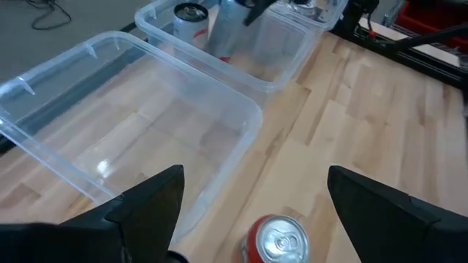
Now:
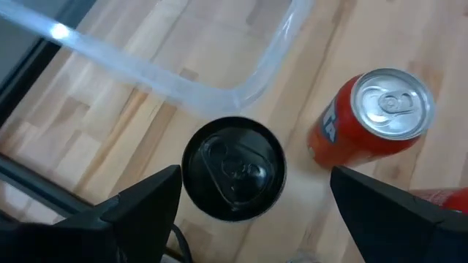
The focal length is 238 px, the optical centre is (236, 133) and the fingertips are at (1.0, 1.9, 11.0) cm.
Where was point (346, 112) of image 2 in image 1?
[252, 245]
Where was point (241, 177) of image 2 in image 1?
out of view
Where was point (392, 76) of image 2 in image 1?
[288, 221]
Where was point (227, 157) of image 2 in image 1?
out of view
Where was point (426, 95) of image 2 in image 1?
[306, 240]
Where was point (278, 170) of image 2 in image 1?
out of view
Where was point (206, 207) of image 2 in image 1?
out of view
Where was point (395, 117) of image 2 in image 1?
[285, 254]
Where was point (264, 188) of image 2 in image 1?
out of view
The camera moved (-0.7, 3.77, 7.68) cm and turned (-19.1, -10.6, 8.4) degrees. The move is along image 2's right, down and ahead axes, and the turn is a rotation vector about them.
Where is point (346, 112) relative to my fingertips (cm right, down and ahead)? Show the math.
Same point in image 1: (252, 245)
Lens distortion: small
Corrected for the turn = (252, 245) rotated by (19.1, 10.6, -8.4) degrees = (304, 154)
Disparity in x = 304 - 346 = -42 px
Pixels from centre = 304 - 236 = 68 px
Depth = (focal length * move right - pixels from centre * move ahead) / disparity = (238 * (-0.7) - 68 * 7.68) / (-42) = (-166.6 - 522.24) / (-42) = -688.84 / (-42) = 16.4 cm
Right of the camera = (x - centre x) * depth / focal length = (346 - 236) * 16.4 / 238 = 7.6 cm
Down from the camera = (y - centre y) * depth / focal length = (112 - 133) * 16.4 / 238 = -1.4 cm
From the fingertips = (right, down, depth) - fingertips = (7.6, -1.4, 16.4) - (1.0, 1.9, 11.0) = (6.6, -3.3, 5.4) cm
Would closing now pinch that exact spot? no
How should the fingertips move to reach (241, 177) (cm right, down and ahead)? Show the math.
Same point in image 1: out of view, so can't triangulate
Depth ≈ 12.0 cm
Right of the camera = (x - centre x) * depth / focal length = (241 - 236) * 12.0 / 238 = 0.3 cm
Down from the camera = (y - centre y) * depth / focal length = (177 - 133) * 12.0 / 238 = 2.2 cm
From the fingertips = (right, down, depth) - fingertips = (0.3, 2.2, 12.0) - (1.0, 1.9, 11.0) = (-0.7, 0.3, 1.0) cm
Would closing now pinch that exact spot? maybe
